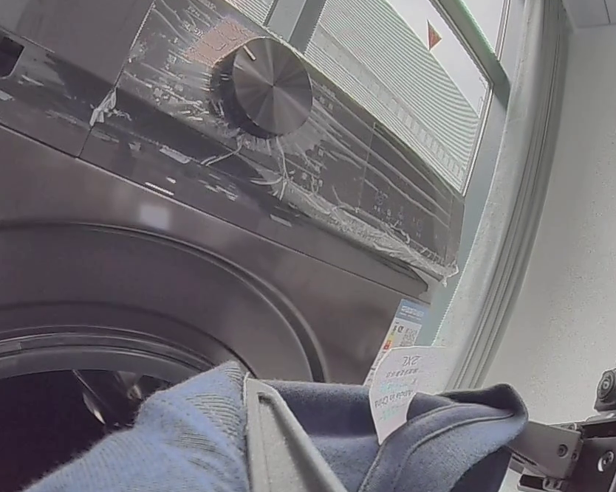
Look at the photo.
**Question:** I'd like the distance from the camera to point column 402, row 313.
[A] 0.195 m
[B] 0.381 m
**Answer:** [B]

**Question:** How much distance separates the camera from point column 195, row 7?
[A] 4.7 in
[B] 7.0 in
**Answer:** [B]

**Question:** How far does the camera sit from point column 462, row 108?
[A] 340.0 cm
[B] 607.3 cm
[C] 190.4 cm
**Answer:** [C]

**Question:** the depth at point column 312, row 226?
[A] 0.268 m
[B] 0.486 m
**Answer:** [A]

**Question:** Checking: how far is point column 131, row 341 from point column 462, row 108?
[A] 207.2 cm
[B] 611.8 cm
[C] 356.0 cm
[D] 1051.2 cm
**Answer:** [A]

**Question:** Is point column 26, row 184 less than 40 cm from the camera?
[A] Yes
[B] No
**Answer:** [A]

